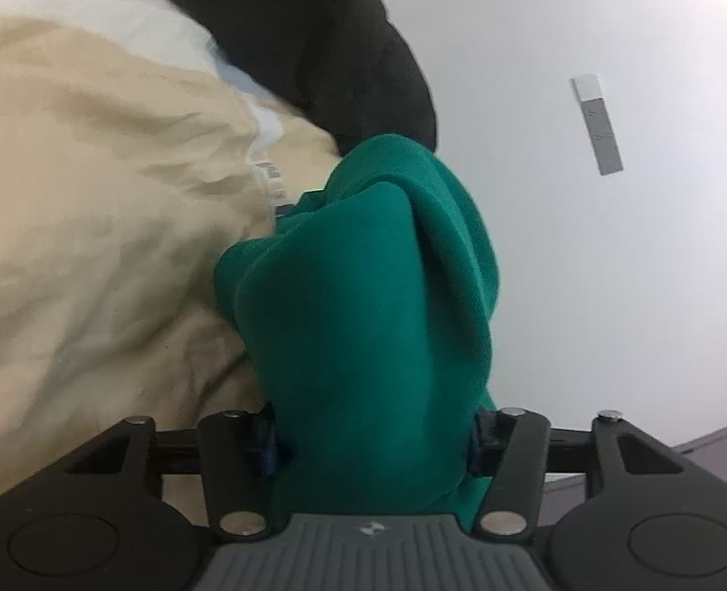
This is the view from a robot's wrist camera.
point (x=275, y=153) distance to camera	0.275 m.
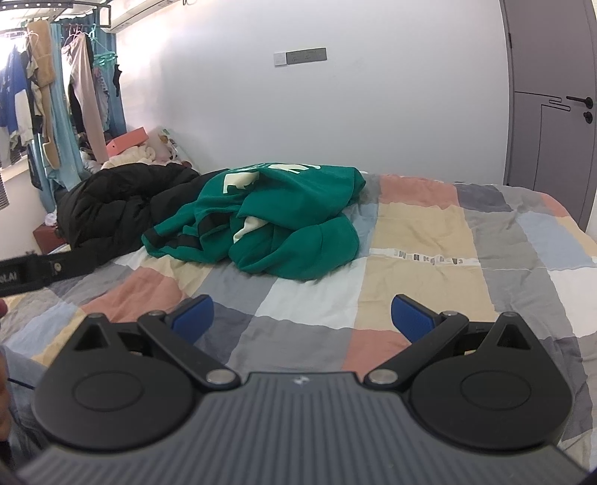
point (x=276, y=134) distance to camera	1.789 m.
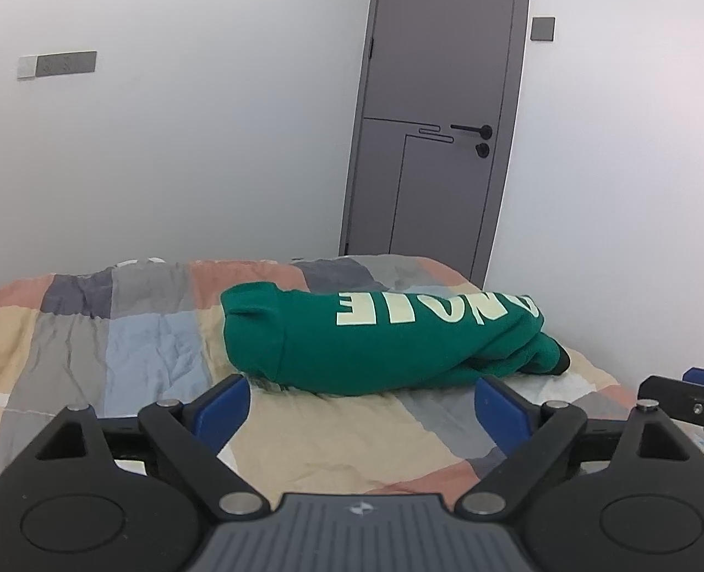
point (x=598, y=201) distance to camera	0.988 m.
